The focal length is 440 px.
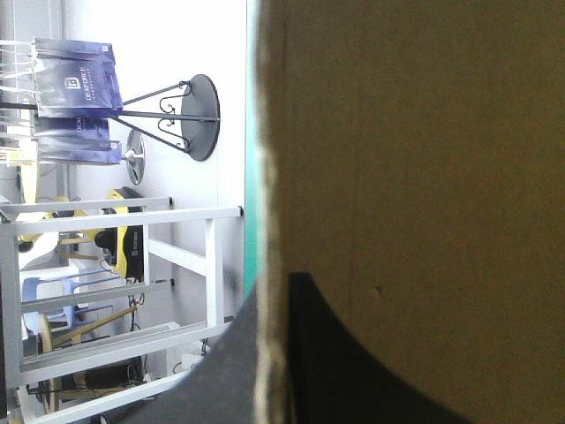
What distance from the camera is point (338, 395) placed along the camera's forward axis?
0.07 metres

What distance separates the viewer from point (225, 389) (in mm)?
67

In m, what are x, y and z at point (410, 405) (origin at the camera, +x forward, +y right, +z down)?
(0.061, 0.018, 0.030)

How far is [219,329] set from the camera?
11.217ft

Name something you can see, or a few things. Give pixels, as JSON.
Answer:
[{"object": "box", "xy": [415, 132]}]

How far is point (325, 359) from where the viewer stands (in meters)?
0.08

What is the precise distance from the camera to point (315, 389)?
0.221ft

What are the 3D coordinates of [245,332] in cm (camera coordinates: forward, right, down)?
(8.7, -0.7, 2.8)

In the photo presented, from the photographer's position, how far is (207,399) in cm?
6.5

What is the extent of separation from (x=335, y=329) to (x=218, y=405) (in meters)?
0.03

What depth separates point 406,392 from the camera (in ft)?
0.22

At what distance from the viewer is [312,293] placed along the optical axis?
0.333 ft
